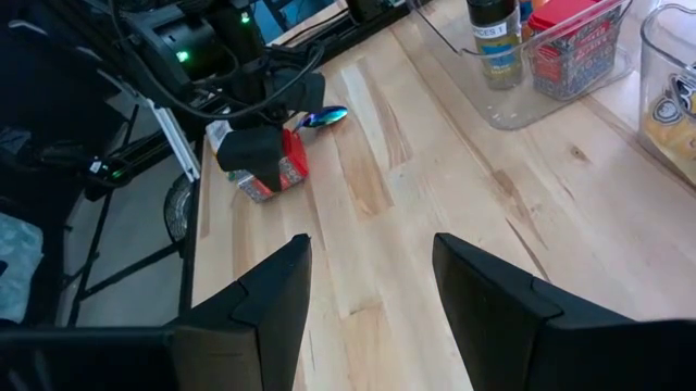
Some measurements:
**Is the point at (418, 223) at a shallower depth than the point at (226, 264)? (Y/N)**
Y

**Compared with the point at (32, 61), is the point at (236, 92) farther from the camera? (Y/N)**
N

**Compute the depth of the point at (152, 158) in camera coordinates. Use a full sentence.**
The camera depth at the point at (152, 158) is 26.6 inches.

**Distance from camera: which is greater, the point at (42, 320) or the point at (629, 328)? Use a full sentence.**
Between the point at (42, 320) and the point at (629, 328), the more distant from the lens is the point at (42, 320).

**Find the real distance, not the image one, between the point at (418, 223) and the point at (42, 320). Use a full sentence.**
From the point at (418, 223) to the point at (42, 320) it is 91.9 inches.

